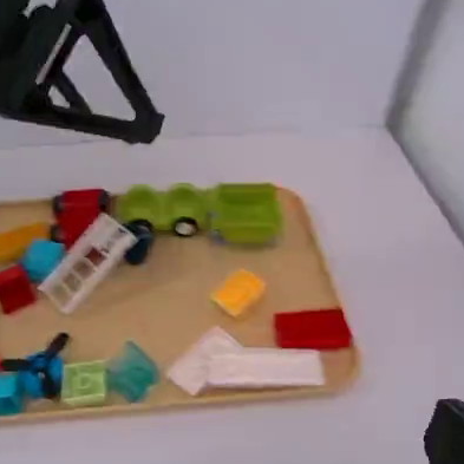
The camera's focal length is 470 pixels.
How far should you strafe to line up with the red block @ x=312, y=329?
Right: 9.0 cm.
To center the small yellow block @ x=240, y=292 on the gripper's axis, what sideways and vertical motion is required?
Right: 2.8 cm, then down: 14.8 cm.
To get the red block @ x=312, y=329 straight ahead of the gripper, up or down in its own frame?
Down.
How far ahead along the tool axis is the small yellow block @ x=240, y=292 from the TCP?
Approx. 31.1 cm.
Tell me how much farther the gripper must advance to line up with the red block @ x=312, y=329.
Approx. 27.1 cm.
